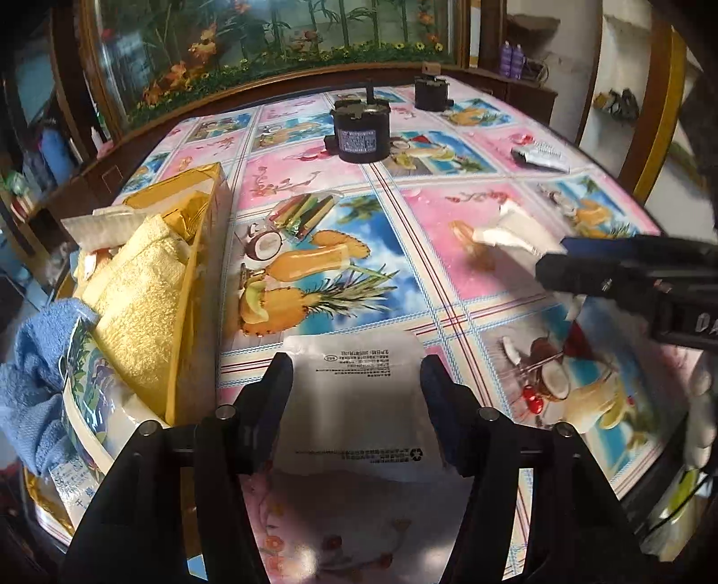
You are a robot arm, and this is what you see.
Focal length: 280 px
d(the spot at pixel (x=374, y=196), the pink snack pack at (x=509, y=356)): Not in frame.
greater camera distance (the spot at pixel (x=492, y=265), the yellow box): The spot at pixel (x=492, y=265).
